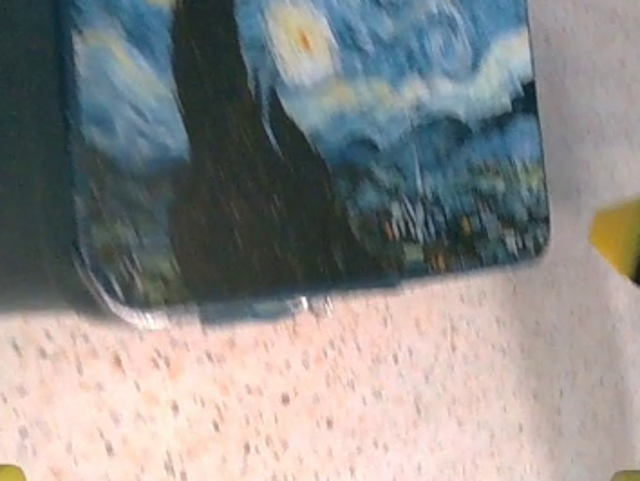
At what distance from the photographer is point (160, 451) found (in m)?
0.21

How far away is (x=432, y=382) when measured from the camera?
1.023 feet

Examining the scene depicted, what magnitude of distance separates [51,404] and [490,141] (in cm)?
15.1

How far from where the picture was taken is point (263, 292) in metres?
0.15

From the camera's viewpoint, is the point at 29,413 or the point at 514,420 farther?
the point at 514,420

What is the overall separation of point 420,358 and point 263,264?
170 mm

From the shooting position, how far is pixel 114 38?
0.433ft

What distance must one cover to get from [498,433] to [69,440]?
220 millimetres

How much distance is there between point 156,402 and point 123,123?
110 mm

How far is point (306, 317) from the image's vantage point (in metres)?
0.26

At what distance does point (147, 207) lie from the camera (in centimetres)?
13.4

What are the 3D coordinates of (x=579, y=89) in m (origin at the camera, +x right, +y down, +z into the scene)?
(0.162, -0.094, 0.443)

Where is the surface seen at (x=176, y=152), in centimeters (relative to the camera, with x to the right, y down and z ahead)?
(-2.9, -1.7, 14.0)

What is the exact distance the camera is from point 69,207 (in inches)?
4.87

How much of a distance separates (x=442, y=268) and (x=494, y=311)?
16.4 cm

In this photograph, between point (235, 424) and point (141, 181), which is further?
point (235, 424)

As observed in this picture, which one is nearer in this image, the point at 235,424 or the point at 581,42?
the point at 235,424

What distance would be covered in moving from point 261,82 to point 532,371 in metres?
0.27

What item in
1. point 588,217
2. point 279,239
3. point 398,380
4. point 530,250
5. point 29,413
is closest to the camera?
point 279,239

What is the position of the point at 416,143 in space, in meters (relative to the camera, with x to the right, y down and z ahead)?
(0.027, -0.027, 0.195)

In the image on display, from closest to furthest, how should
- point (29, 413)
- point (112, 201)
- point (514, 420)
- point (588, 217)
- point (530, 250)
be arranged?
point (112, 201) < point (29, 413) < point (530, 250) < point (514, 420) < point (588, 217)

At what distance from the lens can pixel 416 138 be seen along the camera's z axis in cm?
19.5

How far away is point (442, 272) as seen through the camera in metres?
0.20
